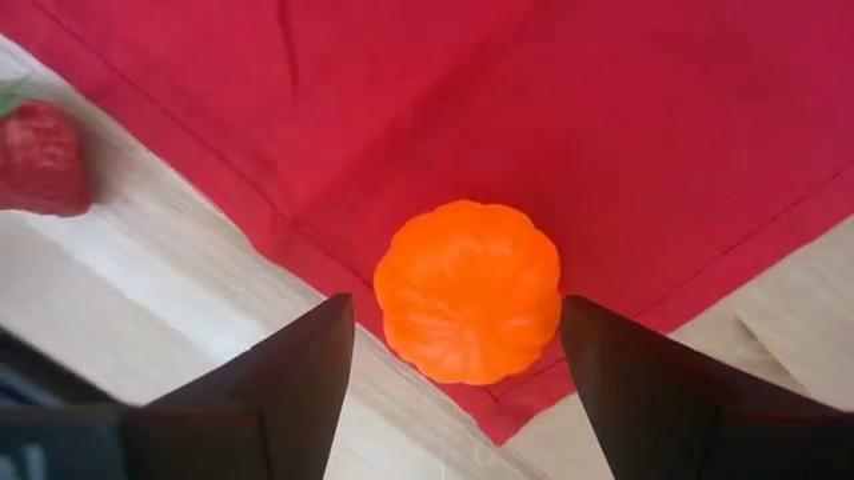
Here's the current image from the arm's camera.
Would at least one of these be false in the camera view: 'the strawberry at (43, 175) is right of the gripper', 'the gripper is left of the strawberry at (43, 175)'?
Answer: Yes
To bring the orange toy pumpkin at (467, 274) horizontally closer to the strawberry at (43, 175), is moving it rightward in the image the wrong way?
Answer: Yes
